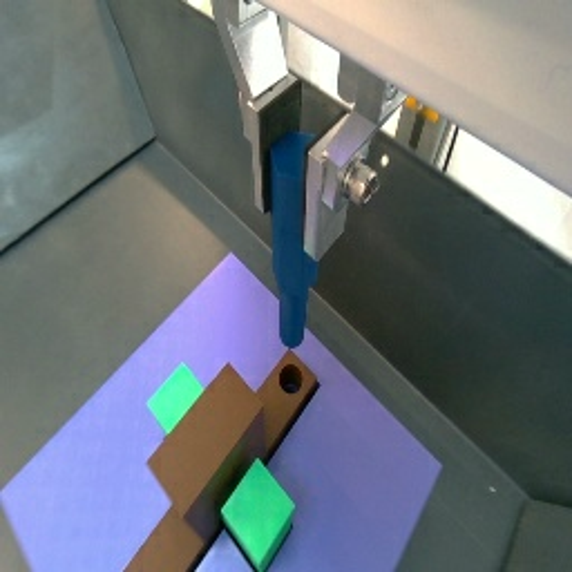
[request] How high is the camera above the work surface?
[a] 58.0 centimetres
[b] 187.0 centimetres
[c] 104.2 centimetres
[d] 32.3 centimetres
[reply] d
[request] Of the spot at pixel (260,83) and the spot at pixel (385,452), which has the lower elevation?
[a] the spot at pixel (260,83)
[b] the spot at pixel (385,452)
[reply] b
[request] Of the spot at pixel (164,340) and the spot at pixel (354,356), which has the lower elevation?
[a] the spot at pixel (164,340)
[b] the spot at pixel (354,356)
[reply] b
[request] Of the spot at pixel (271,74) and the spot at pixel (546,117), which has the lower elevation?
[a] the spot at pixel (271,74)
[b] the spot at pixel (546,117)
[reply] a
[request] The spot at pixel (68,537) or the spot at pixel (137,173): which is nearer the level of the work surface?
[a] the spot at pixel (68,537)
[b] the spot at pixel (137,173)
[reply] b
